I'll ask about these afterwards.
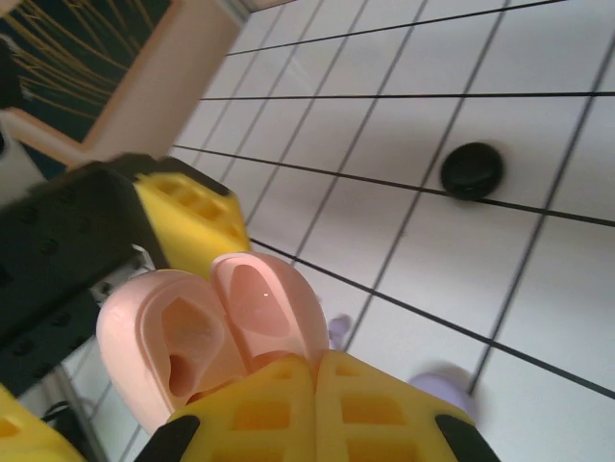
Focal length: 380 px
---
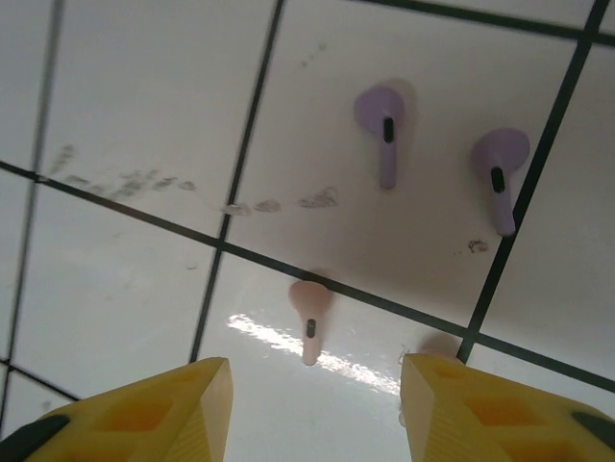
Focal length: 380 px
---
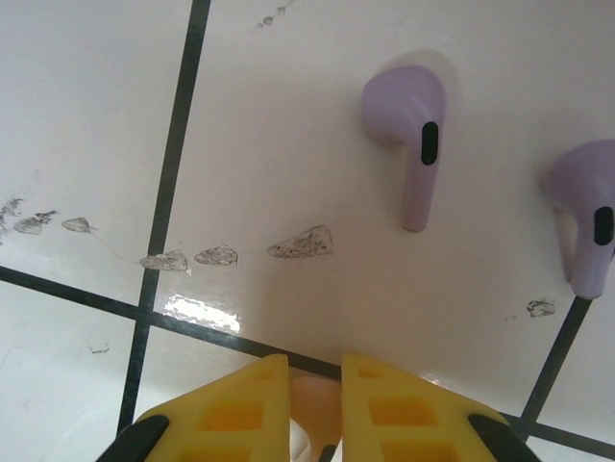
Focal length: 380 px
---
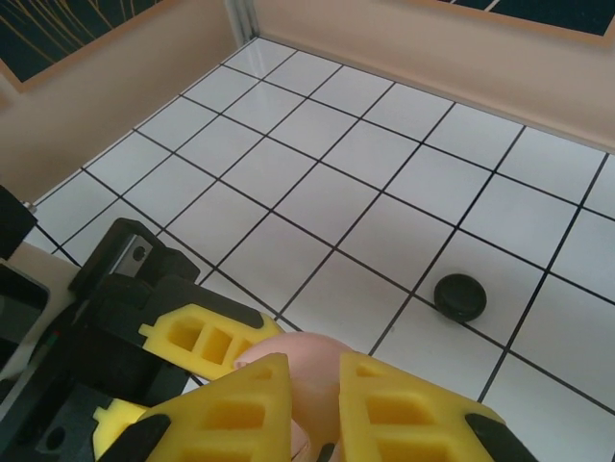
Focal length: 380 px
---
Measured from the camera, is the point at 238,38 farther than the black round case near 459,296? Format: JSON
{"value": true}
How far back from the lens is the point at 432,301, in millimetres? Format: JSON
{"value_mm": 387}
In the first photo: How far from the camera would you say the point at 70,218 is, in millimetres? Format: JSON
{"value_mm": 157}
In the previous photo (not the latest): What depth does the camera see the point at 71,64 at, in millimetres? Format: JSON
{"value_mm": 85}
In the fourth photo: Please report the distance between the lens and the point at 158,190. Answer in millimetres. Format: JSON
{"value_mm": 529}
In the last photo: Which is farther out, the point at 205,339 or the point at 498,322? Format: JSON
{"value": "point at 498,322"}
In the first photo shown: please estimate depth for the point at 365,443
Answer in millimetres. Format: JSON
{"value_mm": 57}
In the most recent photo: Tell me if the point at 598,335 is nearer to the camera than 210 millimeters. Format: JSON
{"value": false}
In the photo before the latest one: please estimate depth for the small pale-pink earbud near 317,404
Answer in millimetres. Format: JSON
{"value_mm": 93}
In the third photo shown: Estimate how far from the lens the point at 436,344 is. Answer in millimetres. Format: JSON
{"value_mm": 91}
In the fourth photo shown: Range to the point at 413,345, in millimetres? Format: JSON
{"value_mm": 366}
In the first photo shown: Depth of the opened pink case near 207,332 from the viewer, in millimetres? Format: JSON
{"value_mm": 96}
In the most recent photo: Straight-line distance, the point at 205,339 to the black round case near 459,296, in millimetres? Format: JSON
{"value_mm": 306}
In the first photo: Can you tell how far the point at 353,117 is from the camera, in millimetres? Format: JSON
{"value_mm": 429}
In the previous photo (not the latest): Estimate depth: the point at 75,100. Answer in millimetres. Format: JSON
{"value_mm": 87}
